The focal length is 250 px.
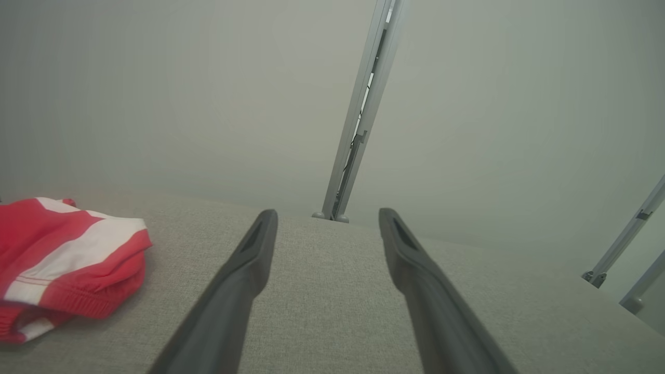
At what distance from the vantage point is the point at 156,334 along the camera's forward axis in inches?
7.78

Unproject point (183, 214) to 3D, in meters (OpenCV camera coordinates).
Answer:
(-0.215, 0.022, 0.366)

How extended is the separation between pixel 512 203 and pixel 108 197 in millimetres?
1006

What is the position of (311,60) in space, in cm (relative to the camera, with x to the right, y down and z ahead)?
(-4.9, -32.6, 59.5)

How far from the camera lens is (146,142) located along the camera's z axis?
642 mm

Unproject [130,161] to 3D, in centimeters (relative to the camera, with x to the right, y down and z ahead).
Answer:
(-53.4, -10.1, 66.0)

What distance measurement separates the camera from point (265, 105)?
62.8 cm

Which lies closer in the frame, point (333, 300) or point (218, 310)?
point (218, 310)

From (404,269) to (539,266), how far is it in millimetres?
606

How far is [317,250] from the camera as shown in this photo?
1.172 feet

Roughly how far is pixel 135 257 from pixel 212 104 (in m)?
0.505

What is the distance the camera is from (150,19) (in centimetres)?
53.5

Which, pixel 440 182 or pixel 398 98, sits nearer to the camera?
pixel 398 98

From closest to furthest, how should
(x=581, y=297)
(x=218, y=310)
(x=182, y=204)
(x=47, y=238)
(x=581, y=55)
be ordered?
(x=218, y=310), (x=47, y=238), (x=182, y=204), (x=581, y=297), (x=581, y=55)

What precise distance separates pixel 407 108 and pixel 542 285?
1.587ft

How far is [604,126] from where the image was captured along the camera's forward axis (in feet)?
2.350

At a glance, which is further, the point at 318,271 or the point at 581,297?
the point at 581,297

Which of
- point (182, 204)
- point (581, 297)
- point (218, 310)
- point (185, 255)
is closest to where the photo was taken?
point (218, 310)

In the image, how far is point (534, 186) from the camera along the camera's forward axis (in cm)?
78.4

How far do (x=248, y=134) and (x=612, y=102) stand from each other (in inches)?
40.51

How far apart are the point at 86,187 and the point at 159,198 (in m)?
0.118

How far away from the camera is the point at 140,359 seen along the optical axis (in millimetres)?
179

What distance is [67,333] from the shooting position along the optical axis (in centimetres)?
18.0
